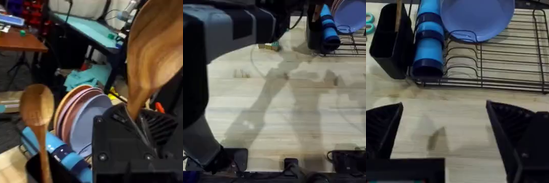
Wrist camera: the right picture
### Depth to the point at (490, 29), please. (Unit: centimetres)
51

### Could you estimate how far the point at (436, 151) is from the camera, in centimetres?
44

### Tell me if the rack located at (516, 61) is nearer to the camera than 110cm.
Yes

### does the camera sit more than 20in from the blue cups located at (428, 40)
No

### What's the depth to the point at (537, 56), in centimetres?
55

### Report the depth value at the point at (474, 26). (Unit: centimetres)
50

